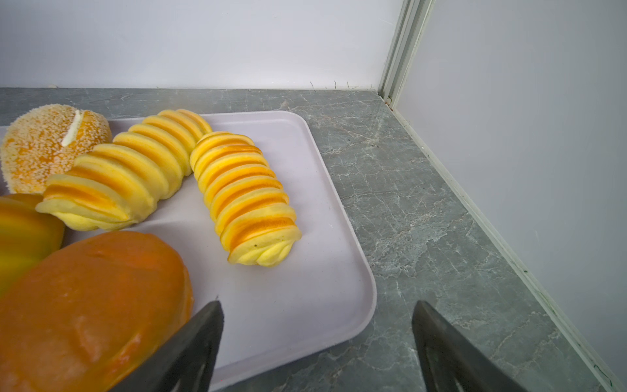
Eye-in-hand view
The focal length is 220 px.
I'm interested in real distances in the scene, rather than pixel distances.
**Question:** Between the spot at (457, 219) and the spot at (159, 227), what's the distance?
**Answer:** Somewhere around 30.0 centimeters.

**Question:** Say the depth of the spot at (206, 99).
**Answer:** 34.1 centimeters or so.

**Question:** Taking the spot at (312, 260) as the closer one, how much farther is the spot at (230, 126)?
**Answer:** My estimate is 10.6 centimeters.

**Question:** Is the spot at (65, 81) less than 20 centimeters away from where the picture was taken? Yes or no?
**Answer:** no

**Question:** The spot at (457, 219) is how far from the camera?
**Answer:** About 24.4 centimeters.

